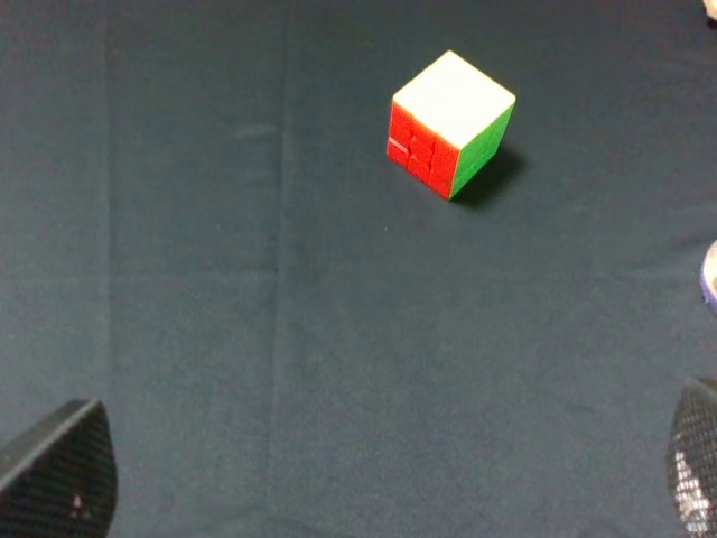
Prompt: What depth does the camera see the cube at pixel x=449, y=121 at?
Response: about 33.8 cm

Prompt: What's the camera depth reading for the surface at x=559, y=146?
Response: about 39.0 cm

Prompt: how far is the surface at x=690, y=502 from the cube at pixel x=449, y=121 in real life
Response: about 26.8 cm

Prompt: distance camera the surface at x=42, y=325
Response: about 33.4 cm

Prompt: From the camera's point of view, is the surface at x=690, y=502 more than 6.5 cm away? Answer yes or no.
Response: yes

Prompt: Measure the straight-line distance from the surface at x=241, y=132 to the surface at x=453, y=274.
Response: about 14.5 cm

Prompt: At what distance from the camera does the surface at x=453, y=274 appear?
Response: about 35.3 cm

